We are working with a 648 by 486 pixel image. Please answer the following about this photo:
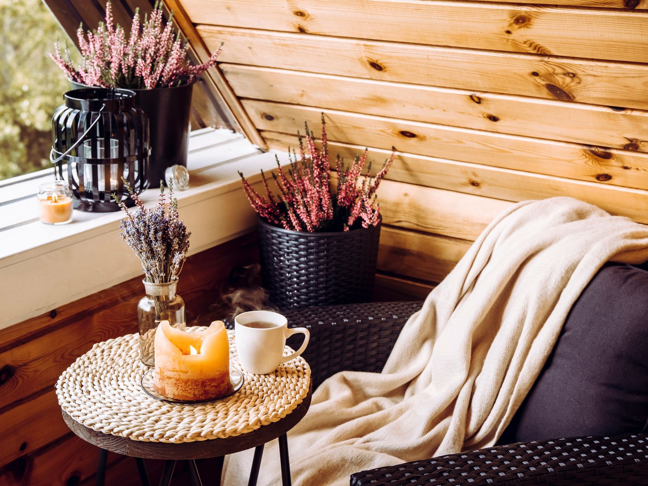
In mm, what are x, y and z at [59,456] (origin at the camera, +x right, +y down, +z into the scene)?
(-644, 520, 1536)

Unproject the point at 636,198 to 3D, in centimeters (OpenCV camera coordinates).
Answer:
(77, -11, 158)

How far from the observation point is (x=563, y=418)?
1.23 m

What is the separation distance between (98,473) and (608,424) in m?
0.95

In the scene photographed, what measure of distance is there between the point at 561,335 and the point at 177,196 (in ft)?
3.31

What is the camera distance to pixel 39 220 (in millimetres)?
1491

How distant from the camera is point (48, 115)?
194 inches

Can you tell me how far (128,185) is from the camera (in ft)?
3.91

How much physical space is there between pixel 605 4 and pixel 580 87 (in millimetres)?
224

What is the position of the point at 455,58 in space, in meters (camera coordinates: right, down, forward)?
(0.30, -0.42, 1.46)

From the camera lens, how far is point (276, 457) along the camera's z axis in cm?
133

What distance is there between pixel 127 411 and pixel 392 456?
1.82 ft

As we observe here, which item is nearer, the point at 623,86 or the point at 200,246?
the point at 623,86

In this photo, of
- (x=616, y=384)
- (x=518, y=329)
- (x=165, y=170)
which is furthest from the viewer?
(x=165, y=170)

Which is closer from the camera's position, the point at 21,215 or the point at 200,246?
the point at 21,215

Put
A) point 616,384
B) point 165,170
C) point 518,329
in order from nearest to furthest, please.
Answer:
point 616,384, point 518,329, point 165,170

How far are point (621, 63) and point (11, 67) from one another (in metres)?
4.71

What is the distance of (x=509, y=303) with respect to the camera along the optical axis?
4.80ft

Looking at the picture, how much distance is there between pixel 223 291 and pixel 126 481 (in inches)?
24.1

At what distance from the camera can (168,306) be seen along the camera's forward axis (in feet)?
3.80

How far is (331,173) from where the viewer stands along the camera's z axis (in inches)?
85.6

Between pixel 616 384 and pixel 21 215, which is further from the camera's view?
pixel 21 215

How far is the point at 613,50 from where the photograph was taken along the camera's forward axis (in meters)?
1.27
